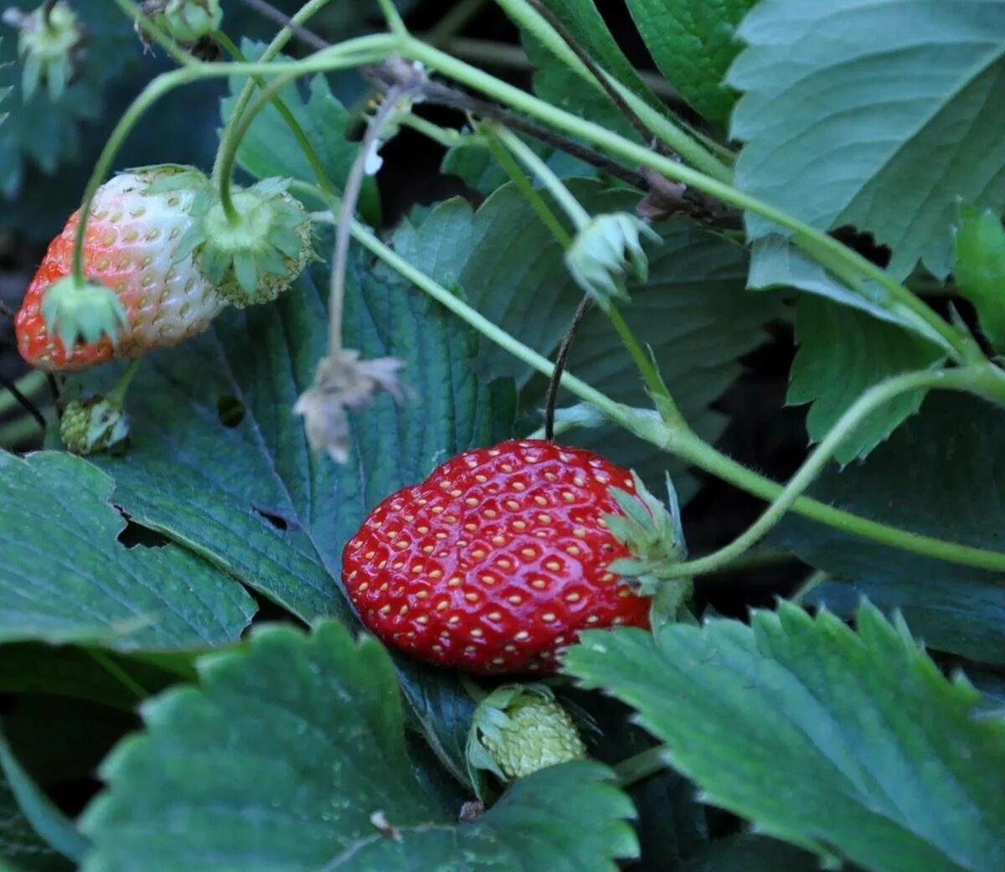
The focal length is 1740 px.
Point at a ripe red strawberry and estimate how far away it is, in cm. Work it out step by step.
Position in the image: (496, 559)
Edge pixels: (351, 595), (634, 490)
Apparent span = √((634 − 351)² + (595 − 490)²) = 302 px
Physical span ≈ 3.2 cm
Depth = focal length × physical span ÷ apparent span = 1740 × 3.2 ÷ 302 = 18.4 cm
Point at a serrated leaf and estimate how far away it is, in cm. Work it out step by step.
Position in the image: (277, 465)
Edge pixels: (213, 328), (462, 771)
Apparent span = √((462 − 213)² + (771 − 328)²) = 508 px
Physical span ≈ 6.1 cm
Depth = focal length × physical span ÷ apparent span = 1740 × 6.1 ÷ 508 = 20.9 cm
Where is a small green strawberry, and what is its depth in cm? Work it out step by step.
Position in the image: (249, 241)
Edge pixels: (177, 257), (310, 229)
Apparent span = √((310 − 177)² + (257 − 229)²) = 136 px
Physical span ≈ 1.4 cm
Depth = focal length × physical span ÷ apparent span = 1740 × 1.4 ÷ 136 = 17.9 cm
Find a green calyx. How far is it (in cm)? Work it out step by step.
Position in the image: (651, 549)
Edge pixels: (633, 472), (669, 619)
Apparent span = √((669 − 633)² + (619 − 472)²) = 151 px
Physical span ≈ 1.6 cm
Depth = focal length × physical span ÷ apparent span = 1740 × 1.6 ÷ 151 = 18.4 cm
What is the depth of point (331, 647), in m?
0.159
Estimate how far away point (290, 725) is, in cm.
15.5
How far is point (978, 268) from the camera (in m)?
0.181
